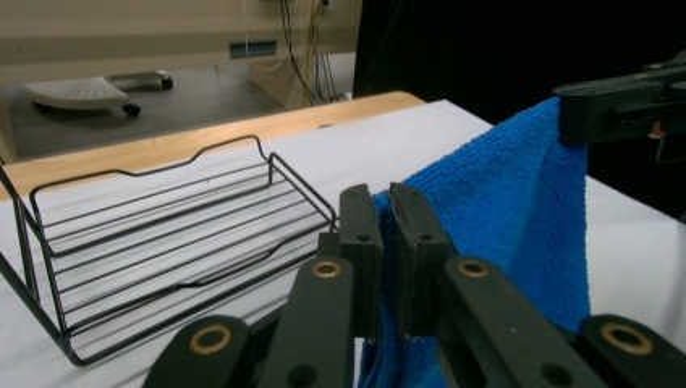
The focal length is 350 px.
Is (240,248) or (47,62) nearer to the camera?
(240,248)

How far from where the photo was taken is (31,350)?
8.81 inches

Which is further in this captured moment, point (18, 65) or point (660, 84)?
point (18, 65)

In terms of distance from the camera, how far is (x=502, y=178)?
0.14 metres

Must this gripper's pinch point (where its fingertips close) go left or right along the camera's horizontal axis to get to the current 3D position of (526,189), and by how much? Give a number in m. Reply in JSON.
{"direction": "right", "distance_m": 0.070}

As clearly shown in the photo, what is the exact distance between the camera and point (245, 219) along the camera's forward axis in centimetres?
34.3

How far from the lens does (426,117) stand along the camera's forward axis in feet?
1.96

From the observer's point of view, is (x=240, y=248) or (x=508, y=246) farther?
(x=240, y=248)

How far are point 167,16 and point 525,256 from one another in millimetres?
1423

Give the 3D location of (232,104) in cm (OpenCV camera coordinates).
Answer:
(-58.9, -47.7, 185.4)

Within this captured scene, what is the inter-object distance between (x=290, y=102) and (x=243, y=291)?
5.339ft

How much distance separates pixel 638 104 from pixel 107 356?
0.33 m

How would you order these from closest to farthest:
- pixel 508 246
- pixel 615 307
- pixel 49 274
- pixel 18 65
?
pixel 508 246 → pixel 49 274 → pixel 615 307 → pixel 18 65

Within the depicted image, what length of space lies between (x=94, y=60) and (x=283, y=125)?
1017 millimetres

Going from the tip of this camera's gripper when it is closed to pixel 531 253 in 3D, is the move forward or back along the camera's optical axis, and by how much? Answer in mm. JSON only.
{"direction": "forward", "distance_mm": 47}

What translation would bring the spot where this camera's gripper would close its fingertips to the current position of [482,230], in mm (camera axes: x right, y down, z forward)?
(45, 7, 23)

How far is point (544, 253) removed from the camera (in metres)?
0.16

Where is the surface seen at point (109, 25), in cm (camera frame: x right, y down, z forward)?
(-76.2, -55.1, 113.2)

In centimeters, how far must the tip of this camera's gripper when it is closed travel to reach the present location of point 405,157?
37.8

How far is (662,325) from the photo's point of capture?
0.31 metres

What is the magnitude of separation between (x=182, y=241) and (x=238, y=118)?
1520 mm

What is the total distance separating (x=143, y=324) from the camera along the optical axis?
0.25 metres

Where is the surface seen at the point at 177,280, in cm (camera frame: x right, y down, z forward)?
(-13.2, 6.9, 27.8)

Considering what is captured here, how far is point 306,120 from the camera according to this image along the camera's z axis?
0.57 m

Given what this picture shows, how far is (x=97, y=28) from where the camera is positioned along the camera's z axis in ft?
3.67

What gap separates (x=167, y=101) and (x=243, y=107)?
0.38 meters

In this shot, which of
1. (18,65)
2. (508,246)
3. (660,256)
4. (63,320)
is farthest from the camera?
(18,65)
